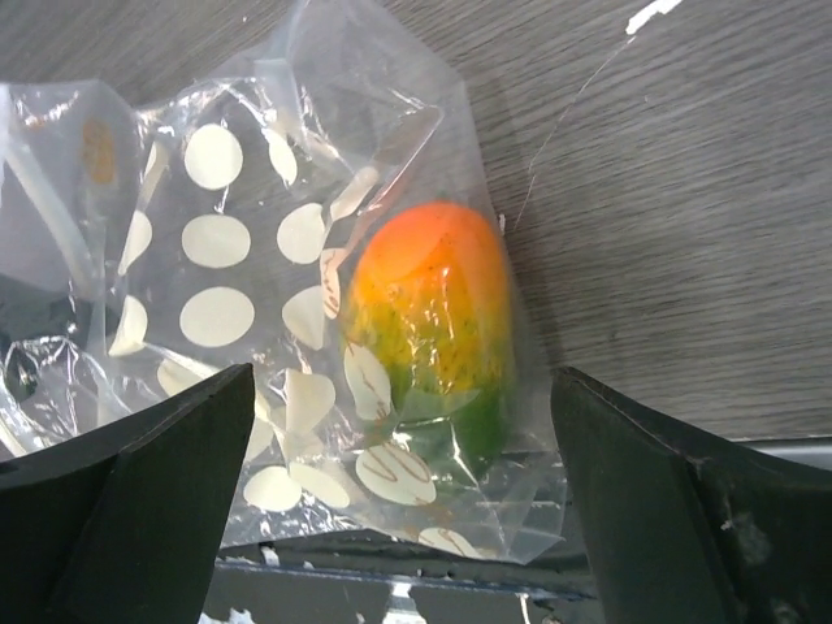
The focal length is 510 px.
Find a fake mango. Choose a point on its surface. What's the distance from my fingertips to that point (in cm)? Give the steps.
Where the fingertips would meet: at (401, 379), depth: about 14.9 cm
Fake mango: at (429, 302), depth: about 16.7 cm
Ahead = object depth - fingertip depth = 16.7 - 14.9 = 1.8 cm
Right of the fingertips: about 0.9 cm
Down from the fingertips: about -2.3 cm
Straight-line distance = sqrt(ahead^2 + right^2 + down^2) = sqrt(1.8^2 + 0.9^2 + (-2.3)^2) = 3.1 cm
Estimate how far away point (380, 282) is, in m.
0.172
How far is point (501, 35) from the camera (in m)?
0.191
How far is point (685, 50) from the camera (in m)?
0.164
